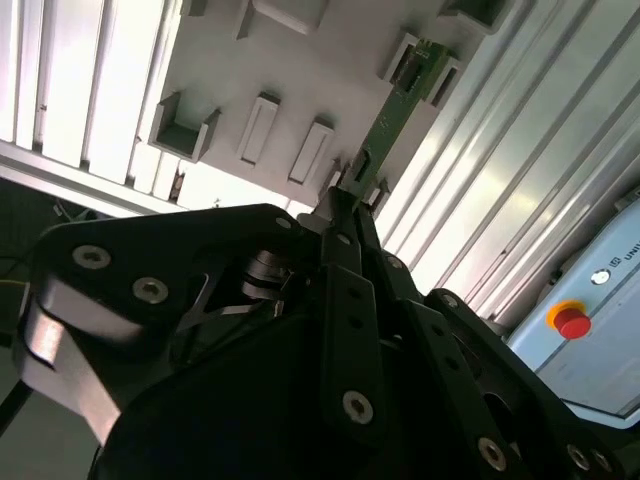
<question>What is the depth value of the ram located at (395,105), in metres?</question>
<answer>Around 0.155 m</answer>
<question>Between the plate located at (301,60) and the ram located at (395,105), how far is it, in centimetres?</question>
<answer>Around 17.0 cm</answer>
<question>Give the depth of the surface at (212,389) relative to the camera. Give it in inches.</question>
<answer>Around 2.5 in</answer>
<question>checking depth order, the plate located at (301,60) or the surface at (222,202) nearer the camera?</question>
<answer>The plate located at (301,60)</answer>
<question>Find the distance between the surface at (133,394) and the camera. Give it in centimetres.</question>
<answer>Around 6.5 cm</answer>
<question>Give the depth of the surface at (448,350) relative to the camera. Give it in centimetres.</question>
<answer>Around 8.8 cm</answer>
